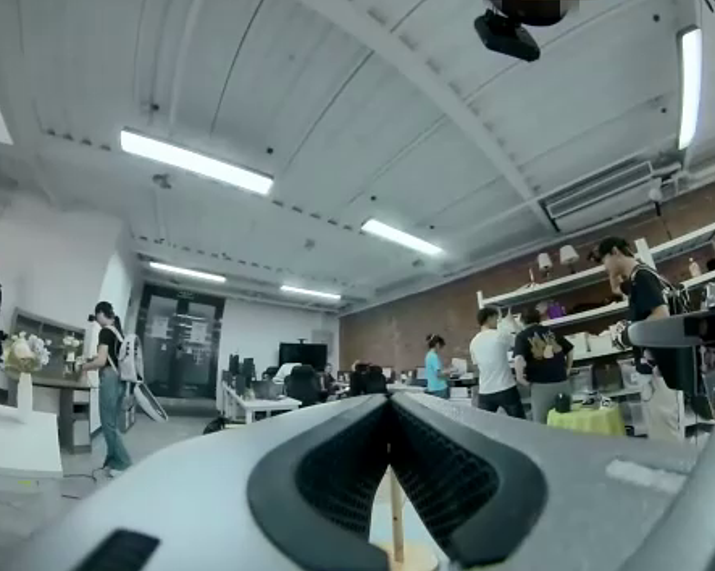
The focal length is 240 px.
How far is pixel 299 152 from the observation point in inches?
78.58

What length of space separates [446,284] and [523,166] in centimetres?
256.7

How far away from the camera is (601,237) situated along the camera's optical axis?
223.2 centimetres

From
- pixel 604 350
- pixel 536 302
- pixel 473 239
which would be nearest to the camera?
pixel 604 350

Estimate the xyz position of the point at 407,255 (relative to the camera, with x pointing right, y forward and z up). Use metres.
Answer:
(0.833, 3.994, 0.500)

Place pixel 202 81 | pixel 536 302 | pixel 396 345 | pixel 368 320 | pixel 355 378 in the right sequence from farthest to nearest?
pixel 368 320, pixel 396 345, pixel 355 378, pixel 536 302, pixel 202 81

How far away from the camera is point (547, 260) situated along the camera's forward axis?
2373mm

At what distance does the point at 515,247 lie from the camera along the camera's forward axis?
3211mm

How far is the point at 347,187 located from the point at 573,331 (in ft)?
10.60

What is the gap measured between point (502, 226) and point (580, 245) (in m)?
1.13

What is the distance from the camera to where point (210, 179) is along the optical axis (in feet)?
7.46

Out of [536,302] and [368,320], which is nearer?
[536,302]

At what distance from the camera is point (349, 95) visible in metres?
1.47

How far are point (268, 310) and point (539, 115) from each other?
588.6 centimetres

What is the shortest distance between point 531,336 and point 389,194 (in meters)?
2.07

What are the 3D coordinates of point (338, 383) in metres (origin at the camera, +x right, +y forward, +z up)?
(-0.452, 5.244, -2.153)

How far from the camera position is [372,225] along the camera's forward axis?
7.940ft

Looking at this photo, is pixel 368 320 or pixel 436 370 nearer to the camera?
pixel 436 370

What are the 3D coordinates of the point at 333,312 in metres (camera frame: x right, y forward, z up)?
(-0.649, 6.509, -0.711)

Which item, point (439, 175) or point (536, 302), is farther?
point (536, 302)

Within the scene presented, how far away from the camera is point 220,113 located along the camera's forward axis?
1.55 meters

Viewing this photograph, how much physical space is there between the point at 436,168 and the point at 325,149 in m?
1.07

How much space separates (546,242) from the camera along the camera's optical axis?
2827mm
